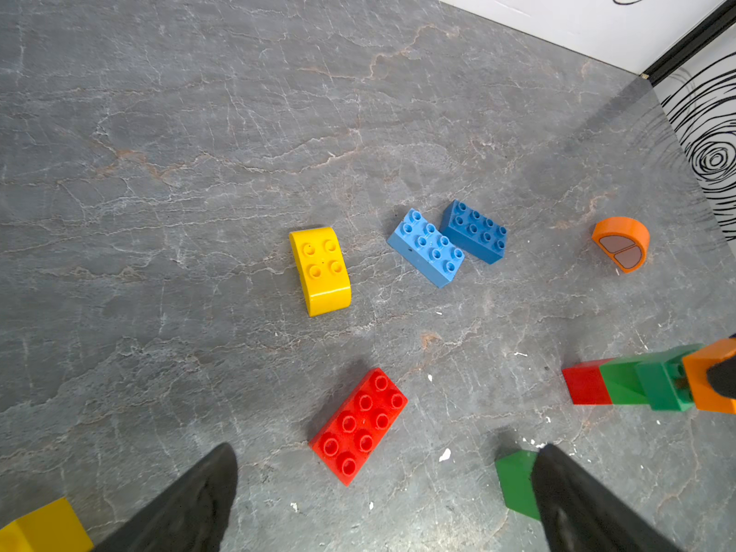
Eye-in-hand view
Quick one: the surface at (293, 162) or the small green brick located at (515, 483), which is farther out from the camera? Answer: The surface at (293, 162) sits farther back.
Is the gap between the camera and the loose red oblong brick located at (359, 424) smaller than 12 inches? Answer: Yes.
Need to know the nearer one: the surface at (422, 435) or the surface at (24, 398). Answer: The surface at (24, 398), by the look of it.
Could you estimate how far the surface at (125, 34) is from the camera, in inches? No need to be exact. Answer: Depth: 10 inches.
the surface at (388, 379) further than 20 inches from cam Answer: No.
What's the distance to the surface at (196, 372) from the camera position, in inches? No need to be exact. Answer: I'd estimate 8 inches.
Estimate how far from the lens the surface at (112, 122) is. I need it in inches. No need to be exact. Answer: Around 9 inches.
